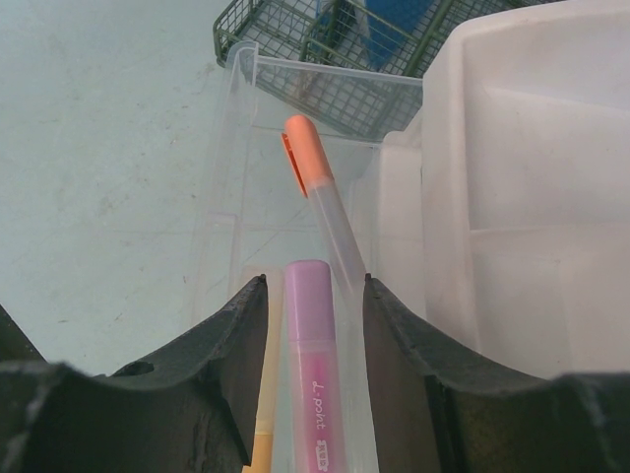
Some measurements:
Question: How far apart are point <155, 330> and point <47, 23> in real space, point to point? Roughly is fine.
Answer: Looks like 319 millimeters.

Question: what is distance between point <446, 208> and point <211, 280>
Roughly is fine.
Answer: Approximately 241 millimeters.

Question: Need depth of point <446, 208> from the camera. Roughly is fine.
Answer: 171 millimeters from the camera.

